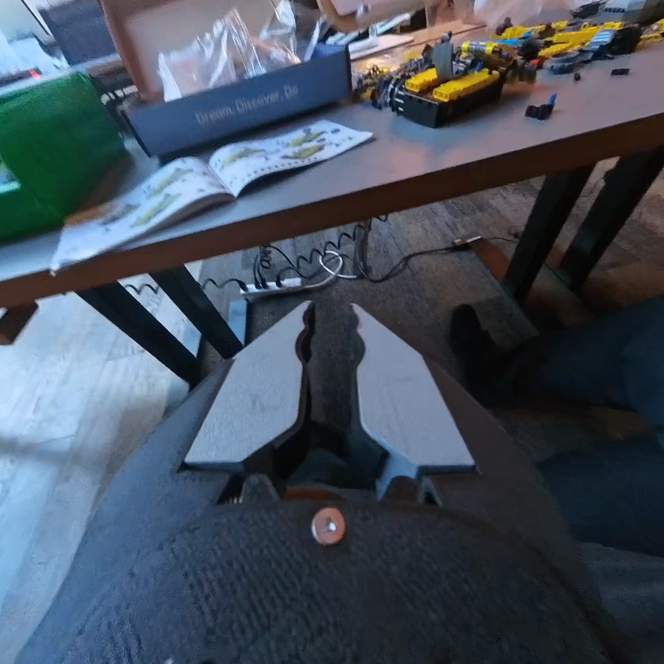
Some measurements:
I'd like the distance from the camera to the point at (16, 558). I need it in centimetres.
About 74.9 centimetres.
Please report the distance between the lens and the green box located at (46, 144). I need it in centimetres.
About 32.3 centimetres.
Kindly provide the distance between the dark table located at (431, 162) and the green box located at (46, 144). I need it in centimetres.
About 43.3 centimetres.
distance camera the dark table located at (431, 162)
I need it in centimetres.
About 27.2 centimetres.
I'd like the distance from the camera to the point at (661, 325). I need it in centimetres.
About 34.4 centimetres.
Can you tell how far the point at (323, 58) is from the camera, in centimetres?
About 38.8 centimetres.
